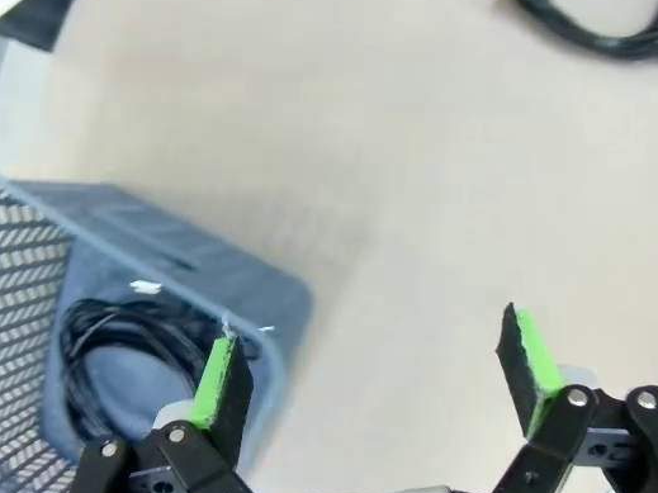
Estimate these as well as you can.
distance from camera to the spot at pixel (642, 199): 27.1 centimeters
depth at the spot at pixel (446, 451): 31.8 centimeters
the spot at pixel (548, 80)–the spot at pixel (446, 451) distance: 27.6 centimeters
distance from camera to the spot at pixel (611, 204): 27.5 centimeters
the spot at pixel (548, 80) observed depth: 27.1 centimeters
